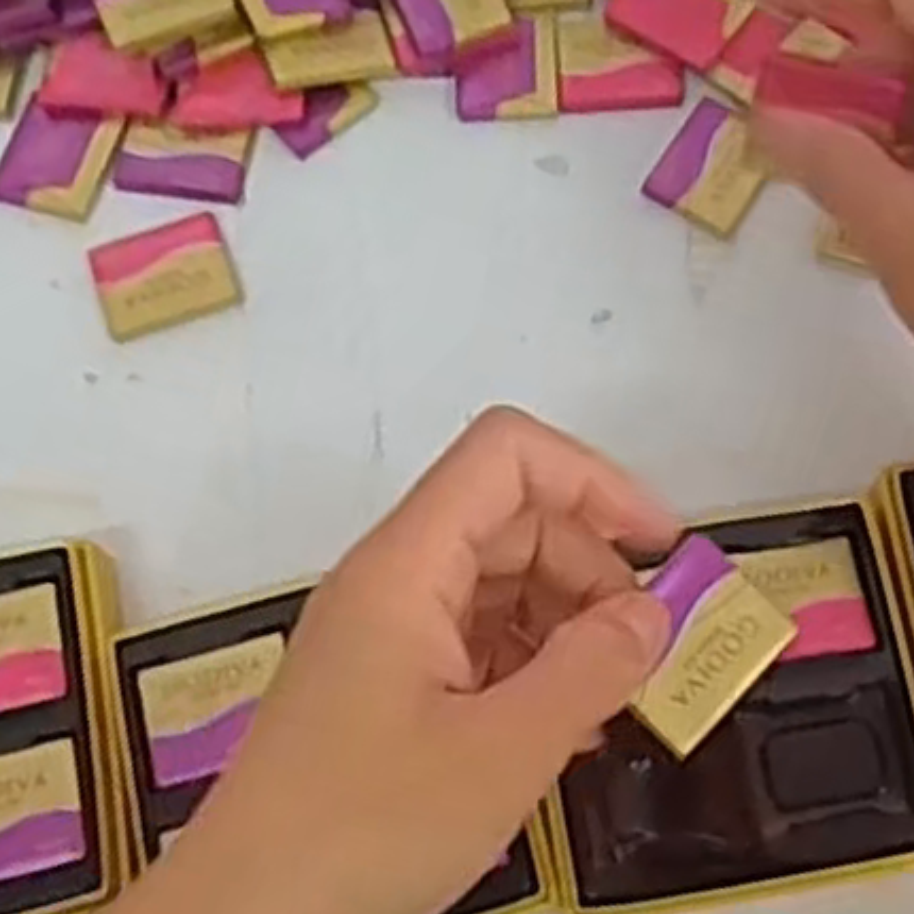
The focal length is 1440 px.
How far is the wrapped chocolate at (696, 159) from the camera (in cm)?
44.5
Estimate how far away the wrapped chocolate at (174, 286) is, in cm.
43.4
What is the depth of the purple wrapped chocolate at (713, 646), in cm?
31.5
